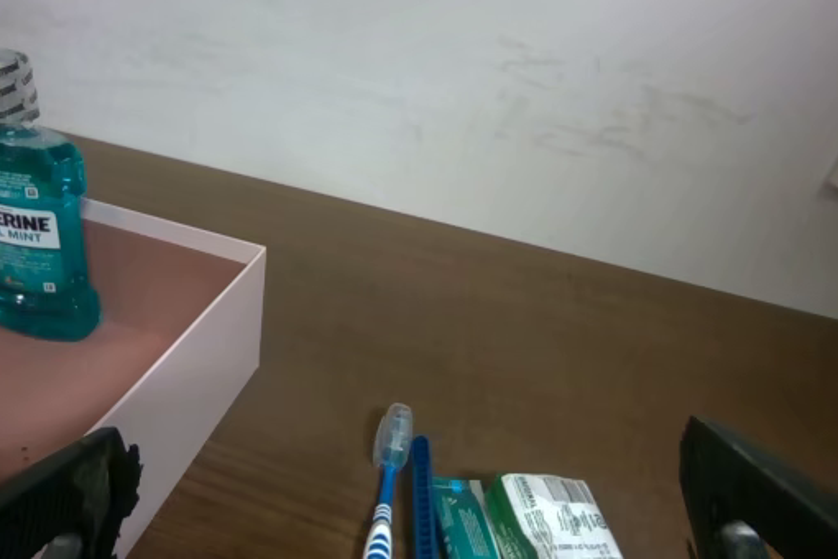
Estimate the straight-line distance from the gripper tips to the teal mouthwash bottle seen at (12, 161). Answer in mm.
The teal mouthwash bottle seen at (12, 161) lies roughly 289 mm from the fingertips.
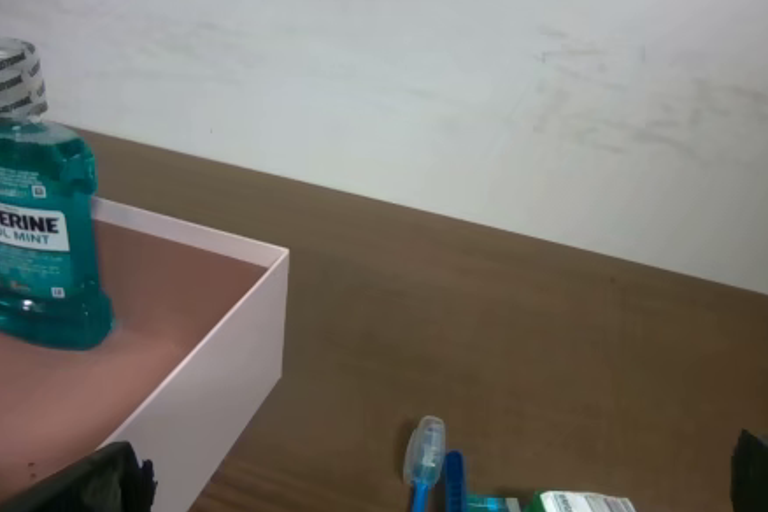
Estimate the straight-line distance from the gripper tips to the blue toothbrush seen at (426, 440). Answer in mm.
The blue toothbrush seen at (426, 440) lies roughly 224 mm from the fingertips.
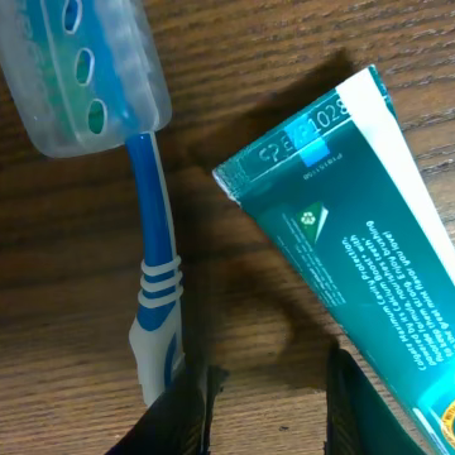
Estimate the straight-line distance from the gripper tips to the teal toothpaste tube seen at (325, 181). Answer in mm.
The teal toothpaste tube seen at (325, 181) lies roughly 50 mm from the fingertips.
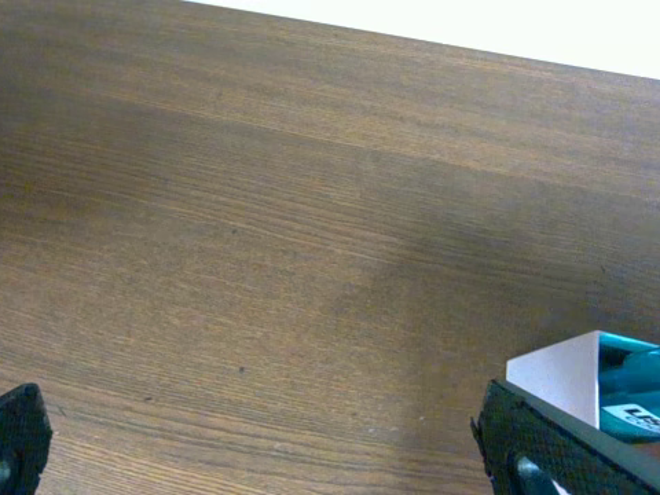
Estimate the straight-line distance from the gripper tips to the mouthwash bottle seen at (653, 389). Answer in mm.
The mouthwash bottle seen at (653, 389) lies roughly 215 mm from the fingertips.
